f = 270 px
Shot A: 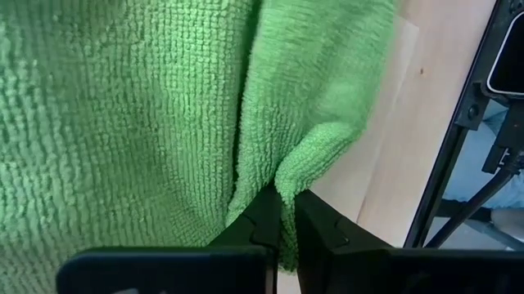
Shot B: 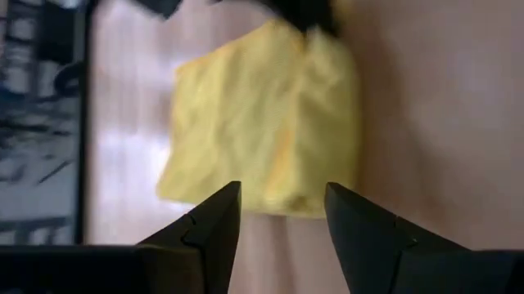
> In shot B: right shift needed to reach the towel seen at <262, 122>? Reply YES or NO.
NO.
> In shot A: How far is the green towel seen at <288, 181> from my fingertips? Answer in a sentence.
The gap between the jaw tips and the green towel seen at <288, 181> is about 12 mm.
